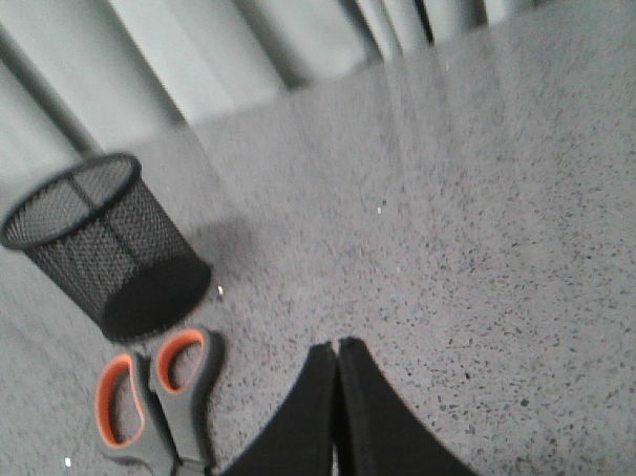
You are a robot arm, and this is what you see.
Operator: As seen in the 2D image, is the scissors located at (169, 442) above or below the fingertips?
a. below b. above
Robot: a
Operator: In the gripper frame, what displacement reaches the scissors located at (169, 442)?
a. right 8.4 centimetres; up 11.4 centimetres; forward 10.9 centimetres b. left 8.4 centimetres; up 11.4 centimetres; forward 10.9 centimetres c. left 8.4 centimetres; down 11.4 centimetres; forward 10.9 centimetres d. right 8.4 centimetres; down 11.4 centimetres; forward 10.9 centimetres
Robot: c
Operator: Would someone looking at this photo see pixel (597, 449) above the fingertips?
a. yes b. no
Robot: b
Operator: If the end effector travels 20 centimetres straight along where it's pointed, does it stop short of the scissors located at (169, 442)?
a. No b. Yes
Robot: a
